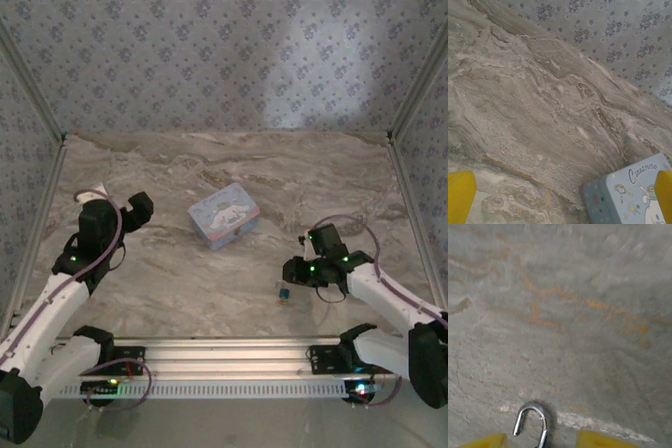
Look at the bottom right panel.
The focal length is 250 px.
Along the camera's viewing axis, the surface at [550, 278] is 5 inches out.
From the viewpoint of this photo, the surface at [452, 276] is 6 inches away.
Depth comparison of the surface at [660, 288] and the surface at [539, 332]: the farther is the surface at [539, 332].
